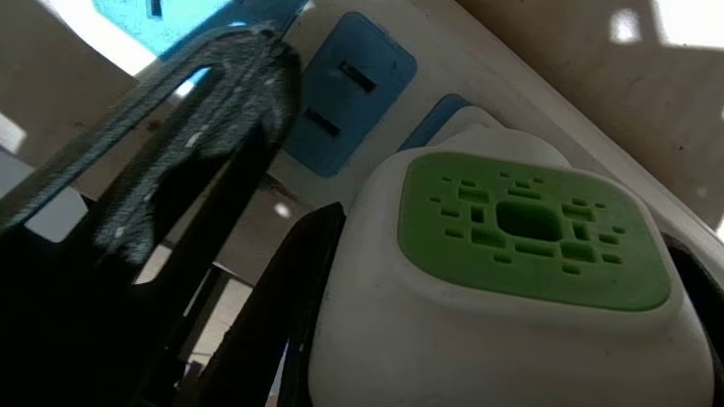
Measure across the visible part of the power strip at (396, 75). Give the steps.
Physical span ≈ 5.4 cm
Edge pixels: (304, 201), (452, 0)
Span in pixels = √((452 - 304)² + (201 - 0)²) = 250 px
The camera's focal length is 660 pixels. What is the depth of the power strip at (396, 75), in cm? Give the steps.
Depth = focal length × physical span / span in pixels = 660 × 5.4 / 250 = 14.3 cm
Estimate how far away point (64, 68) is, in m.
0.17
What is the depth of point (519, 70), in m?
0.14
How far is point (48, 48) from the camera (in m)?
0.17
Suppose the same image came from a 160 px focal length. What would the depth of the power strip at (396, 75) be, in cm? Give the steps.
Depth = focal length × physical span / span in pixels = 160 × 5.4 / 250 = 3.5 cm
